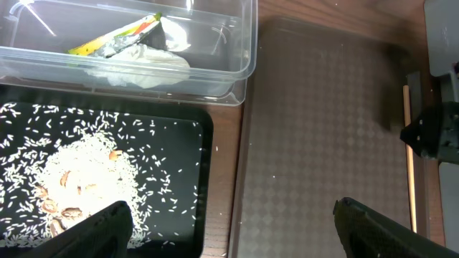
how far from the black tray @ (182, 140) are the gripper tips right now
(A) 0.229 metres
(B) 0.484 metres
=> (A)
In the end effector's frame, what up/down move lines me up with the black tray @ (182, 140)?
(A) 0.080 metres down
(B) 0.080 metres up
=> (A)
